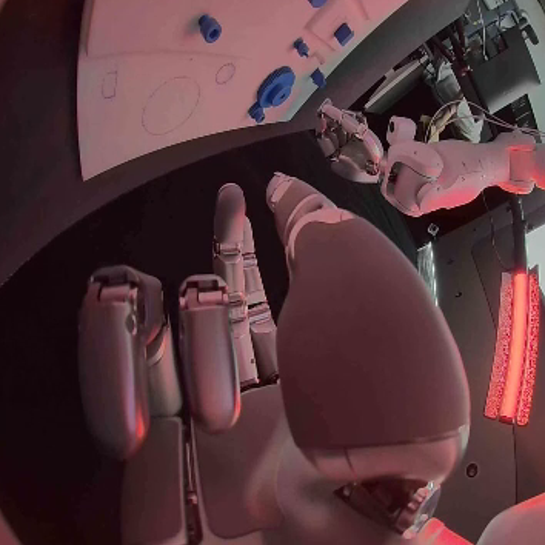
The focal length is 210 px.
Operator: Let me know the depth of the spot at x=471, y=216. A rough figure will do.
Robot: 78 in
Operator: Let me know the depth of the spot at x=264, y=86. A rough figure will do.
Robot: 9 in
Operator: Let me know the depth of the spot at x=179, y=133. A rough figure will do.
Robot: 8 in
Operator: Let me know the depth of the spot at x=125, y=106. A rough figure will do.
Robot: 5 in
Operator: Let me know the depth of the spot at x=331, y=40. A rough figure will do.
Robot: 8 in
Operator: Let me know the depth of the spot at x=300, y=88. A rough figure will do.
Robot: 12 in
